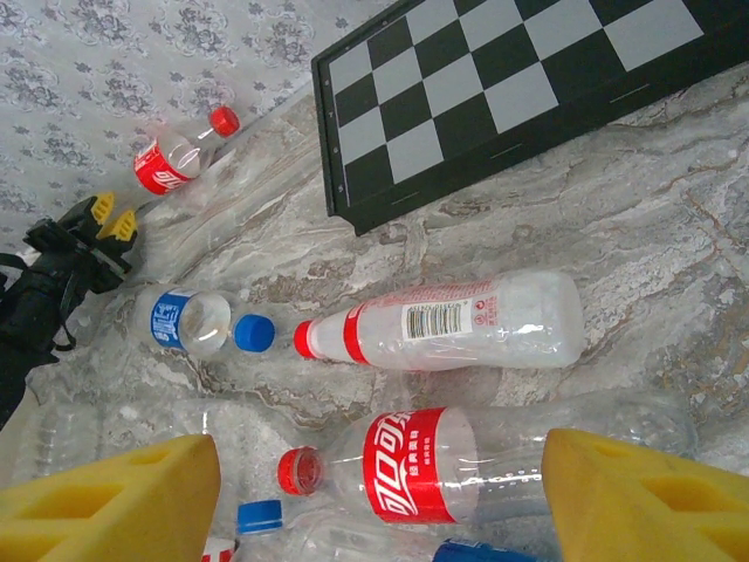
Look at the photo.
> Would lining up on the checkerboard @ (527, 82) mean heading right? (yes/no)
Yes.
> The red-label bottle @ (410, 468), left of the hand or right of it?
Right.
> How much reach is still needed along the approach axis to get level with the red-label bottle @ (410, 468)? Roughly is fine. Spell it out.
One hundred five millimetres.
> In the gripper frame, how far must I translate up or down so I'm aligned with the red-label bottle @ (410, 468)? Roughly is fine. Spell it out.
One hundred nineteen millimetres down.
> vertical gripper-frame offset to the checkerboard @ (527, 82)? Roughly is fine. Spell it out.
Sixty-three millimetres up.
> what is distance of the checkerboard @ (527, 82) to the camera
Roughly is fine. Spell it out.
Two hundred ninety-nine millimetres.
